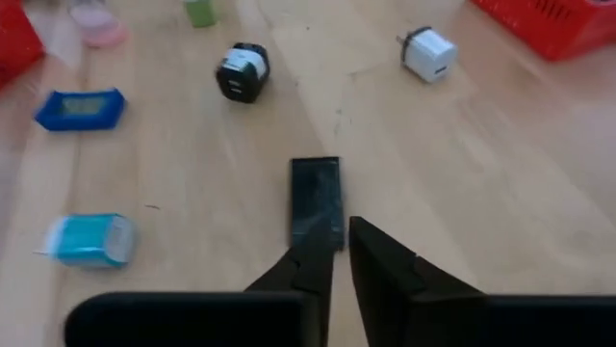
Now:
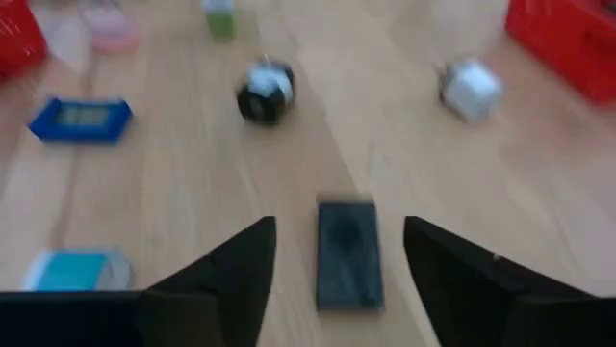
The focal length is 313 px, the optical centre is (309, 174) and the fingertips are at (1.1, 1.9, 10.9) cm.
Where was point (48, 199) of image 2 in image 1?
[58, 178]
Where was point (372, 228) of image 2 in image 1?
[335, 178]
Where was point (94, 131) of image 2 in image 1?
[93, 118]
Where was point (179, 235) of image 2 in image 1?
[172, 200]
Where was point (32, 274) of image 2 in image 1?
[52, 234]
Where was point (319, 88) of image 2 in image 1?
[291, 62]
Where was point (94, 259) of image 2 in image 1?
[102, 222]
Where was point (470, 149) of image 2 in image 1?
[428, 107]
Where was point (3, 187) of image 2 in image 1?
[19, 174]
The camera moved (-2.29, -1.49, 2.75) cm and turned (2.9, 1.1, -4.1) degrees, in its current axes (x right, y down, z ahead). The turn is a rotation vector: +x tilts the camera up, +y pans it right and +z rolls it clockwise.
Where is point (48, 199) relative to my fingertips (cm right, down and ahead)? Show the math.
In image 1: (58, 178)
Lens distortion: small
Without the rotation = (58, 178) rotated by (-2.9, -1.1, 4.1) degrees = (48, 176)
Shift in y = 176 - 199 = -23 px
Pixels from centre = 176 - 174 = 2 px
Depth = (focal length * move down - pixels from centre * move ahead) / shift = (313 * (-1.49) - 2 * 2.75) / (-23) = (-466.37 - 5.5) / (-23) = -471.87 / (-23) = 20.5 cm
Right of the camera: about -17.4 cm
Down from the camera: about 1.6 cm
Offset = (right, down, depth) - fingertips = (-17.4, 1.6, 20.5) - (1.1, 1.9, 10.9) = (-18.5, -0.3, 9.6) cm
Between the fingers? no
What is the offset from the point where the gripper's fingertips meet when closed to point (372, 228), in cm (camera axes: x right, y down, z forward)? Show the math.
In image 1: (335, 178)
Lens distortion: small
Without the rotation = (335, 178) rotated by (-2.9, -1.1, 4.1) degrees = (328, 195)
Shift in x = 328 - 372 = -44 px
Pixels from centre = 328 - 309 = 19 px
Depth = (focal length * move right - pixels from centre * move ahead) / shift = (313 * (-2.29) - 19 * 2.75) / (-44) = (-716.77 - 52.25) / (-44) = -769.02 / (-44) = 17.5 cm
Right of the camera = (x - centre x) * depth / focal length = (372 - 309) * 17.5 / 313 = 3.5 cm
Down from the camera = (y - centre y) * depth / focal length = (228 - 174) * 17.5 / 313 = 3.0 cm
Offset = (right, down, depth) - fingertips = (3.5, 3.0, 17.5) - (1.1, 1.9, 10.9) = (2.4, 1.1, 6.6) cm
Between the fingers? no
